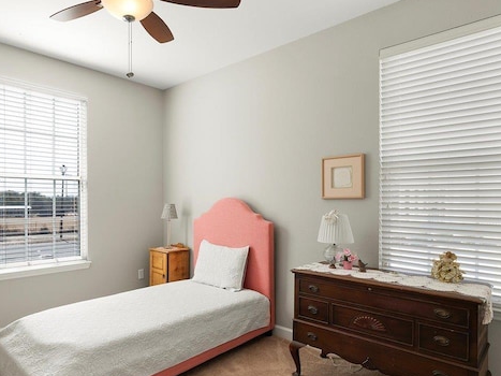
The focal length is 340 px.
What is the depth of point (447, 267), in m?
2.115
